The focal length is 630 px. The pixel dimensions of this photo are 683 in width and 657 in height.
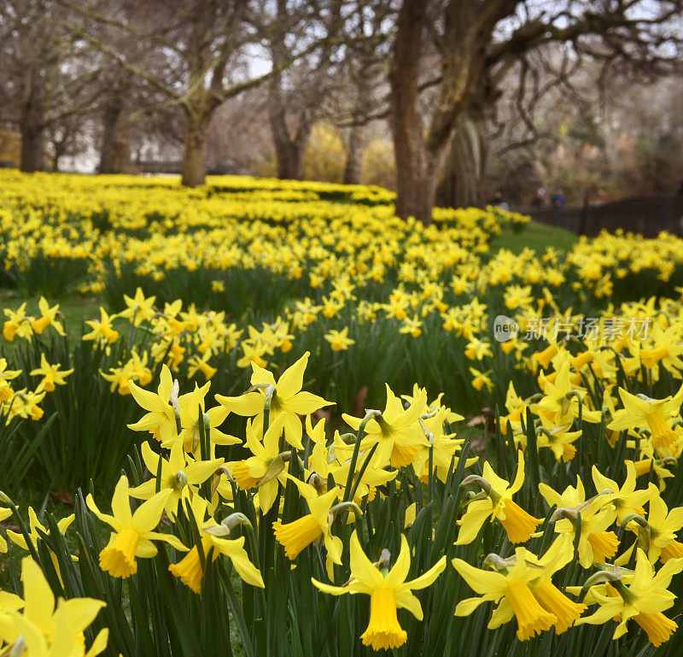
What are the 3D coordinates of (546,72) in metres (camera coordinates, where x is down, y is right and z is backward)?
(-6.59, 5.28, -16.25)

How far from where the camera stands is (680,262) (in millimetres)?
5746

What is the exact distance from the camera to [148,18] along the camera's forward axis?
630 inches

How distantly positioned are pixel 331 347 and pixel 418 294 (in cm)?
156

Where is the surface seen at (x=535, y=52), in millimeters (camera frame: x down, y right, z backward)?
(-8139, 5732, -18641)

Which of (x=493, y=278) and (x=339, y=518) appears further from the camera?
(x=493, y=278)

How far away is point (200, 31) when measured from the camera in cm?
1174

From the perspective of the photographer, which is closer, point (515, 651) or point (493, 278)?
point (515, 651)

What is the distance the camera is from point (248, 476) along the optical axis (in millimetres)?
913

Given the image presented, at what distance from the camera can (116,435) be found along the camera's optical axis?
210 centimetres

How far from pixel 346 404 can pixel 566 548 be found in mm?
2083

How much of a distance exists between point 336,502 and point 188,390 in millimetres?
1462

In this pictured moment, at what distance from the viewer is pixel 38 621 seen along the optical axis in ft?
1.99

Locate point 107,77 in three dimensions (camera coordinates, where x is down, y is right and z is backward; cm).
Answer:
(-854, -798, -2150)

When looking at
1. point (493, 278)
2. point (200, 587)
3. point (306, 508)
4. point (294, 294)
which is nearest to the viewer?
point (200, 587)

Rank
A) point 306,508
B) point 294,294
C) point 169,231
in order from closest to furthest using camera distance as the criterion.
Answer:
point 306,508 → point 294,294 → point 169,231

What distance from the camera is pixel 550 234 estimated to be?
14.2 metres

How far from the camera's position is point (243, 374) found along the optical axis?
88.4 inches

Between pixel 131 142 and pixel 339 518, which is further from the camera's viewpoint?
pixel 131 142

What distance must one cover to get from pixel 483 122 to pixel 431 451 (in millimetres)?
16299

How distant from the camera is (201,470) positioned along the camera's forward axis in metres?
0.85

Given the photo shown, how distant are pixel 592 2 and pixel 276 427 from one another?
15421 mm

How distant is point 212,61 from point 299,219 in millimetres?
4954
